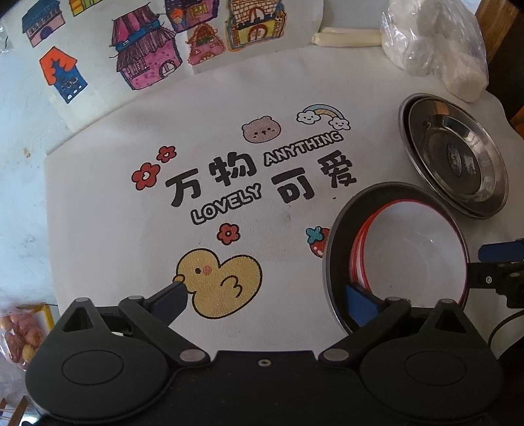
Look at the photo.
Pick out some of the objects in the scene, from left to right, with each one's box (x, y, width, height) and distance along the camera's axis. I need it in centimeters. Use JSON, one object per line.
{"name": "white stick", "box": [312, 27, 69, 20], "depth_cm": 27.1}
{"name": "round metal tray", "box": [323, 182, 135, 151], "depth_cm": 15.0}
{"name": "white bowl", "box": [357, 201, 110, 106], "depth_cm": 15.5}

